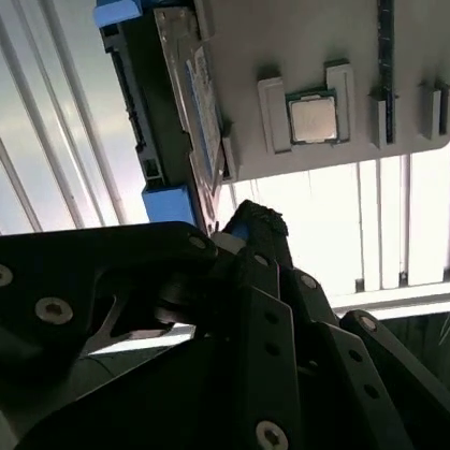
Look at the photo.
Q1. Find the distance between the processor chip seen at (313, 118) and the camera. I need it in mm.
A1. 306 millimetres

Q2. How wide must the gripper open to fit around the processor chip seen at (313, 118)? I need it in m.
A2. 0.032 metres

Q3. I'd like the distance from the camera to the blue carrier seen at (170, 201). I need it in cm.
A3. 18.8 centimetres

